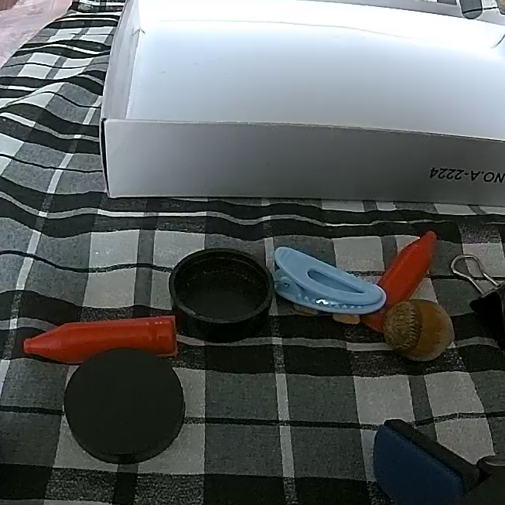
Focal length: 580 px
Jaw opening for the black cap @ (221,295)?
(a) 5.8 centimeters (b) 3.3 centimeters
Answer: b
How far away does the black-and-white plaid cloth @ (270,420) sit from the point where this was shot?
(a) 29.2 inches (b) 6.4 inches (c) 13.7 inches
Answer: b
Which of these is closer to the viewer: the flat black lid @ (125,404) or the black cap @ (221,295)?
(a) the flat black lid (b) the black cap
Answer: a
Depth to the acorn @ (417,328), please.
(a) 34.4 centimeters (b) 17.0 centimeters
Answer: b
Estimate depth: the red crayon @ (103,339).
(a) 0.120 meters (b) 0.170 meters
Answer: b
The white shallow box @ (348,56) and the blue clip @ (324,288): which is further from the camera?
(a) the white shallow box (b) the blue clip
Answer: a
